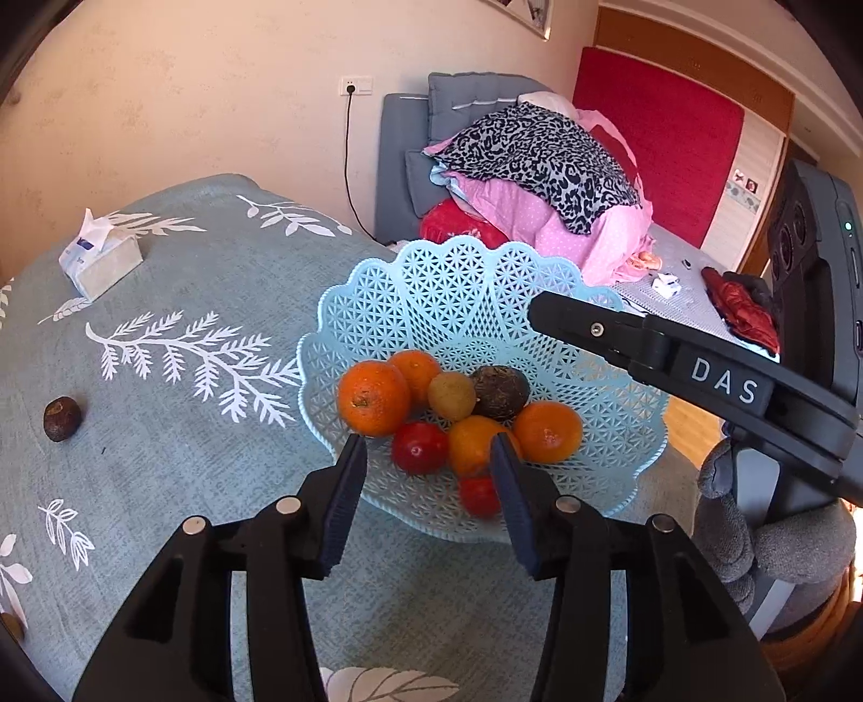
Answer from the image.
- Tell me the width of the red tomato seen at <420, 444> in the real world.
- 2.8 centimetres
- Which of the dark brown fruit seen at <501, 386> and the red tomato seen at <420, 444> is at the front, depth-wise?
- The red tomato
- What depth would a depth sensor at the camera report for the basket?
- 25.6 centimetres
